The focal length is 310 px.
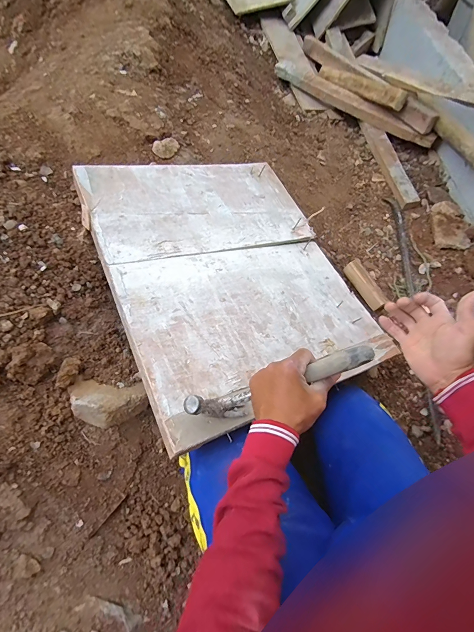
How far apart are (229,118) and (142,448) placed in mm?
996

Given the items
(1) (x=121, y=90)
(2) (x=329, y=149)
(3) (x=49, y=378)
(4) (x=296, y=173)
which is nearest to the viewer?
(3) (x=49, y=378)

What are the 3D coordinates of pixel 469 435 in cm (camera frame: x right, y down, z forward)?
(28.8, 14.8, 38.6)

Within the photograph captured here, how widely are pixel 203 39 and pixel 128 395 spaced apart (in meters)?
1.384

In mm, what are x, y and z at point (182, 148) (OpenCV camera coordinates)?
(-152, -471, 874)

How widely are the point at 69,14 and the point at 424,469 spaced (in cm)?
171.7

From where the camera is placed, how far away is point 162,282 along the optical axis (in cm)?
60.2

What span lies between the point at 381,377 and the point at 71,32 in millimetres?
1491

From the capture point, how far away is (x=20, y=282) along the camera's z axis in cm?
60.2

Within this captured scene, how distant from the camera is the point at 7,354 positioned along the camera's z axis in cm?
51.7

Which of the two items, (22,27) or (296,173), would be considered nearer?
(296,173)

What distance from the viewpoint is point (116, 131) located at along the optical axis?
80.9cm

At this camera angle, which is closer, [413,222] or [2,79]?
[413,222]

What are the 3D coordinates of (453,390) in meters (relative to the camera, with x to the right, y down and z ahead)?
(0.283, 0.097, 0.407)

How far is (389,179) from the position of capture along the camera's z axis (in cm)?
118.1

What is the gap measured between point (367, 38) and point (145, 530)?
7.699ft

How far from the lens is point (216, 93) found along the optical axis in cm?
105.1

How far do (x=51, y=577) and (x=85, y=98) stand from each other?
3.509 ft

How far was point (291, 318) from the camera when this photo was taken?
0.660 m

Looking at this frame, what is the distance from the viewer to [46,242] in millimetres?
653

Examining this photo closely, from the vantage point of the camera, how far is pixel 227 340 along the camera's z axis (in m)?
0.576

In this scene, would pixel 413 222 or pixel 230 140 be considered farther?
pixel 413 222

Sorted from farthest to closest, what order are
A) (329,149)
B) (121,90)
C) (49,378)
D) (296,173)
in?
1. (329,149)
2. (296,173)
3. (121,90)
4. (49,378)
